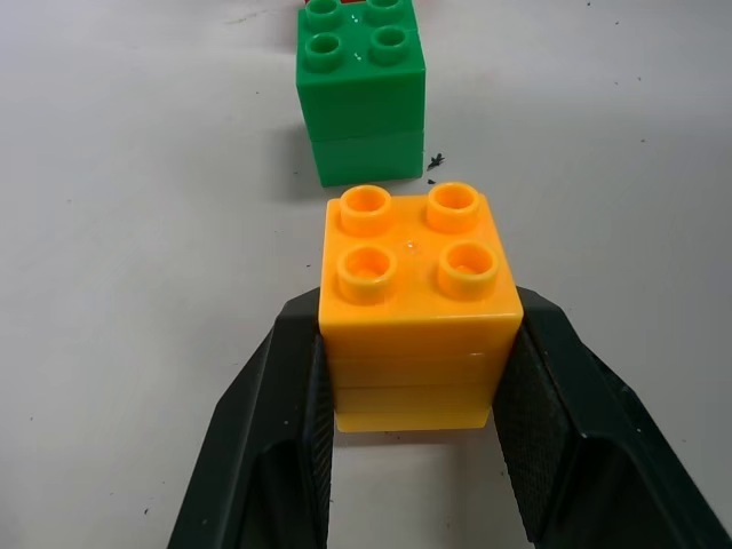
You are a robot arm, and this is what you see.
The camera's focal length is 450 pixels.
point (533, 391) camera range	6.6 centimeters
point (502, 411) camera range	8.2 centimeters
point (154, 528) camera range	9.5 centimeters
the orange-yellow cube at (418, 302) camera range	7.0 centimeters
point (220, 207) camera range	14.2 centimeters
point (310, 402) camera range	6.1 centimeters
